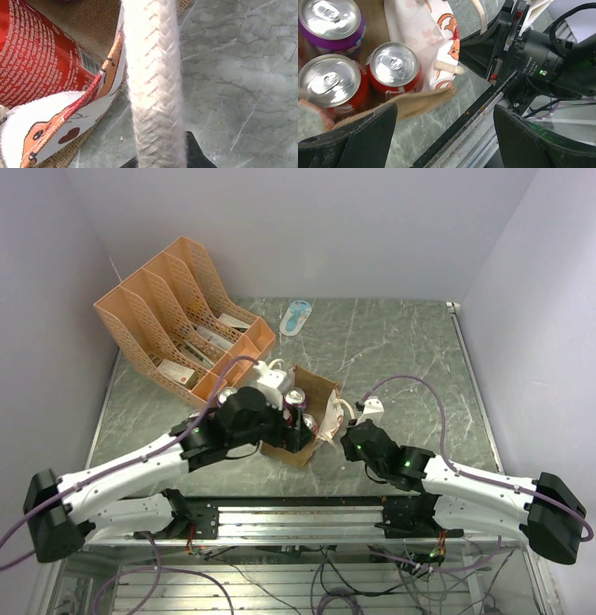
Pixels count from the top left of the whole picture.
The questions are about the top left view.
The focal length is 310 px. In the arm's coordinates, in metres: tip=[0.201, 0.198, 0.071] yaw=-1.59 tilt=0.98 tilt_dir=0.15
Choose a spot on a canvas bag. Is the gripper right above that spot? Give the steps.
Canvas bag: at (99, 16)
Where the gripper would land: (205, 131)
Error right in the picture ~ -0.080 m
Error up in the picture ~ 0.085 m
Picture right, in the arm's axes = (cos(yaw), sin(yaw)) = (cos(-1.59), sin(-1.59)) = (-0.019, -1.000)
Picture up, in the arm's axes = (-sin(yaw), cos(yaw)) = (1.000, -0.019)
Move = error right * picture right + error up * picture up = -0.080 * (-0.019, -1.000) + 0.085 * (1.000, -0.019) = (0.087, 0.078) m
New position = tip + move = (0.201, 0.198) + (0.087, 0.078) = (0.288, 0.276) m
Distance to move = sqrt(0.087**2 + 0.078**2) = 0.117 m
Lined up (within 0.02 m)? 0.117 >= 0.02, so no
